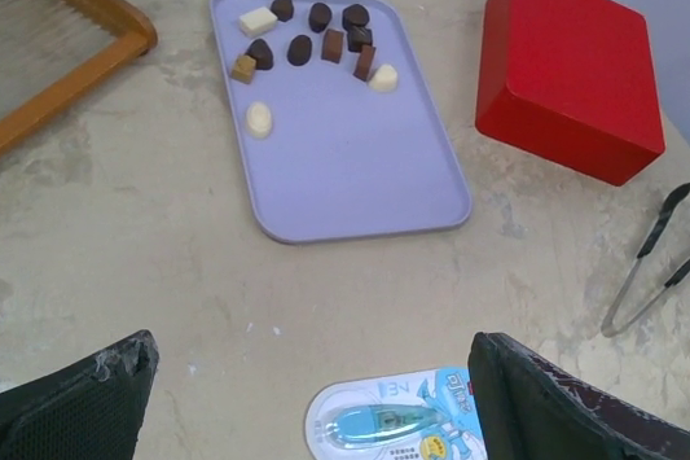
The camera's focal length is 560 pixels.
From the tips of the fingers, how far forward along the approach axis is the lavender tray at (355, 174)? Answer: Around 0.335 metres.
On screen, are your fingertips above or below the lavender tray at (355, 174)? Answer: Below.
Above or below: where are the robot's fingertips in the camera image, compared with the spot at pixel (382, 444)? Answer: Above.
